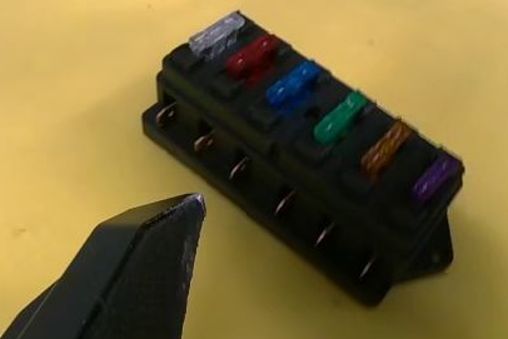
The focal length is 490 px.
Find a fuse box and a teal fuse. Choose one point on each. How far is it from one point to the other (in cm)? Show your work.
Fuse box: pixel (339, 178), depth: about 13.1 cm
Teal fuse: pixel (335, 123), depth: about 13.7 cm
Offset across the image: about 1.5 cm
Depth offset = 13.7 - 13.1 = 0.6 cm
Total distance = sqrt(offset across the image^2 + depth offset^2) = sqrt(1.5^2 + 0.6^2) = 1.6 cm
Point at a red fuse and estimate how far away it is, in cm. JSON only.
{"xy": [253, 60], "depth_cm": 14.8}
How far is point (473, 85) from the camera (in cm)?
21.1
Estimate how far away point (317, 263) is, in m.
0.142
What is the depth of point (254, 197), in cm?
14.8
